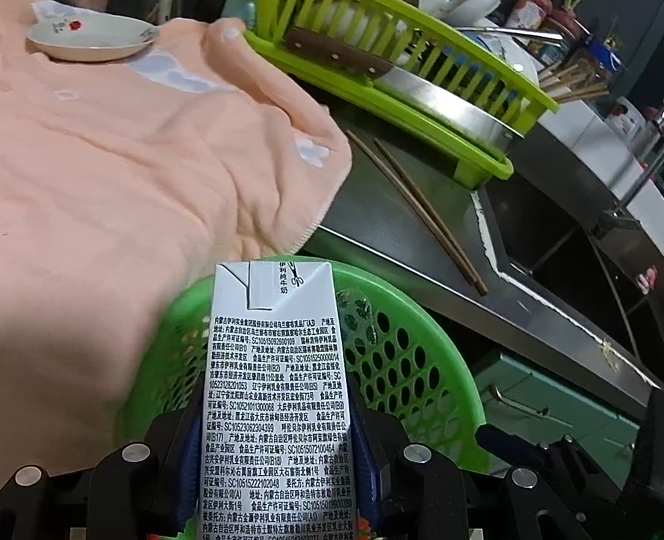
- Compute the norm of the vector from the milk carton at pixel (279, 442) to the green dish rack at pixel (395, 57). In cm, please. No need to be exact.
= 42
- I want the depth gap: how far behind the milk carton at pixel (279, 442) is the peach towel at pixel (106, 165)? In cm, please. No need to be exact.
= 13
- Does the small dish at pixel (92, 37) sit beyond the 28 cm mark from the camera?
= yes
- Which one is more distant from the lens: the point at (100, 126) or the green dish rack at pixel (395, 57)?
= green dish rack at pixel (395, 57)
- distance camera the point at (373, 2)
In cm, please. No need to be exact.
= 33
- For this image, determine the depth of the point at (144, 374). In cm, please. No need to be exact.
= 18
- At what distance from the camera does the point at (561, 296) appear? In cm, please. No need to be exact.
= 73
